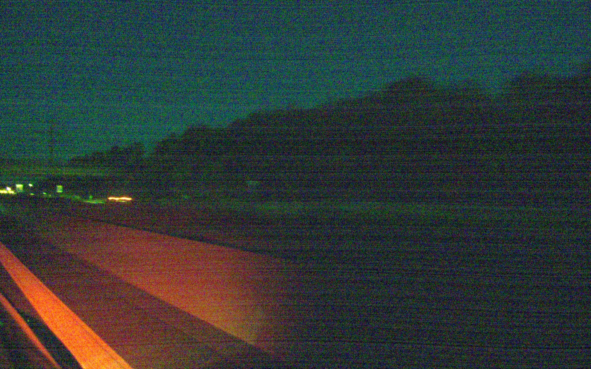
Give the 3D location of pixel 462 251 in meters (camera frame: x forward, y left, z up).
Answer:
(2.14, -1.20, -0.46)

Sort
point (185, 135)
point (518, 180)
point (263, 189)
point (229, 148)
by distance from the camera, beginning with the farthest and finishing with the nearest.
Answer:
1. point (185, 135)
2. point (229, 148)
3. point (263, 189)
4. point (518, 180)

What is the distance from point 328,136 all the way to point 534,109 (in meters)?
21.0

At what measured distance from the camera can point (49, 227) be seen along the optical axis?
9.31 metres

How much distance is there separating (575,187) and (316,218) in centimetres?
2477

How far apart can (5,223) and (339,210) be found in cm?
1633

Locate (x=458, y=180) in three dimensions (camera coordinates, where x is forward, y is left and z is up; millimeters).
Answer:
(26052, -14243, 273)

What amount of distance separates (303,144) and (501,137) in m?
22.6

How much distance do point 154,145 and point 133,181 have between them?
10.1m

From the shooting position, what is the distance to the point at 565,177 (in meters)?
21.5

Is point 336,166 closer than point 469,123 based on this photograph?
No

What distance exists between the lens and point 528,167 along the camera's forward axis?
22489 millimetres

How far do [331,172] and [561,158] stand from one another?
18197mm

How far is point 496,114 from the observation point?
2683 cm

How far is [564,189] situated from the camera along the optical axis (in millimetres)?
21044

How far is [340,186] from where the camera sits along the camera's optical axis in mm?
31512

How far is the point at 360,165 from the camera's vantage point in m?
30.4

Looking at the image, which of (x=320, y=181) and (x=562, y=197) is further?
(x=320, y=181)

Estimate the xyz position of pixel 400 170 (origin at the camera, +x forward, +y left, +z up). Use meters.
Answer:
(28.68, -10.21, 1.17)

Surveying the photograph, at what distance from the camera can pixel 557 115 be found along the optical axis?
2554 cm

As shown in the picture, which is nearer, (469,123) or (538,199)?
(538,199)

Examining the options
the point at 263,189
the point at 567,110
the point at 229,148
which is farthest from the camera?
the point at 229,148

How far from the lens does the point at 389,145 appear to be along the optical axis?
28562 mm
